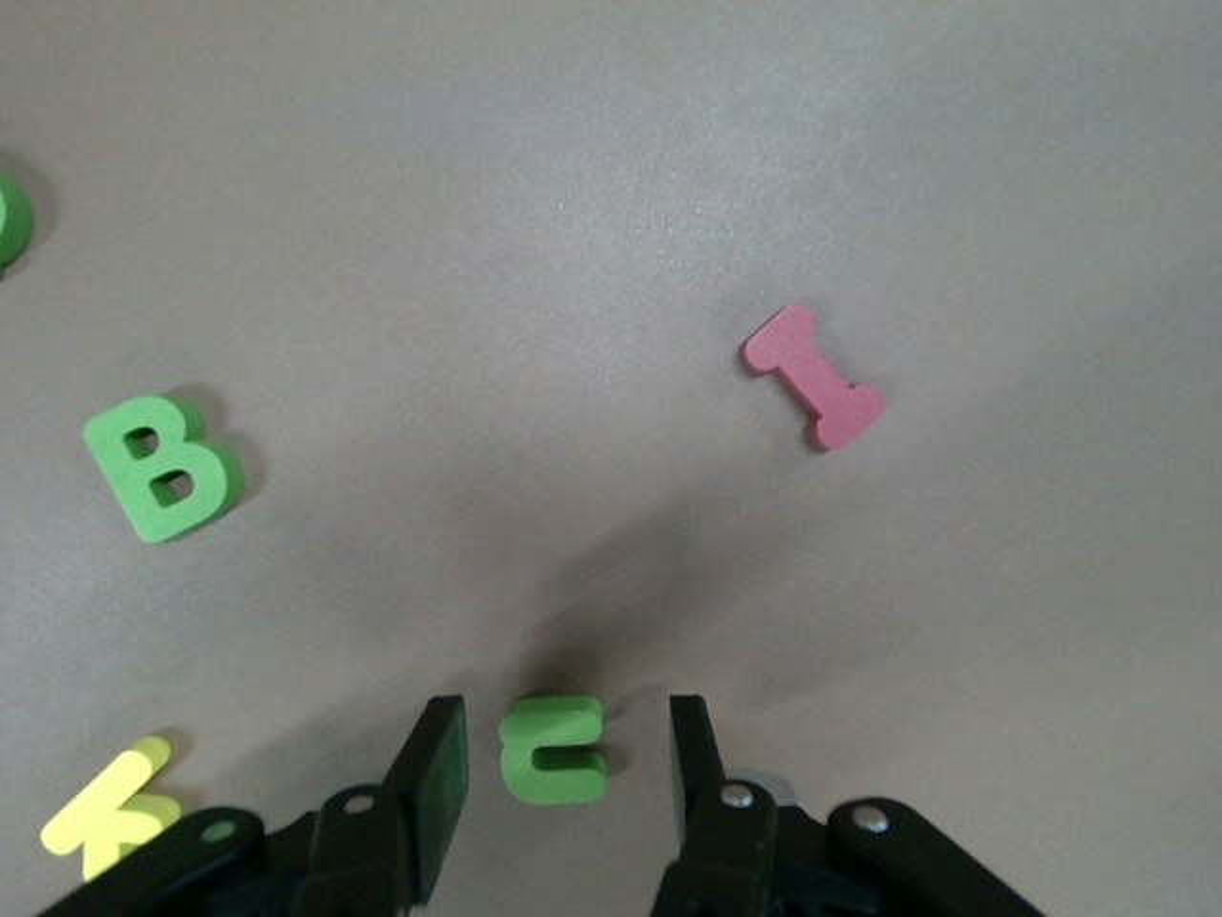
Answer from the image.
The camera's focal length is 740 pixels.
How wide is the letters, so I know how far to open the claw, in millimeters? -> 23 millimeters
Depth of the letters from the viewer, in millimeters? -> It's about 163 millimeters away.
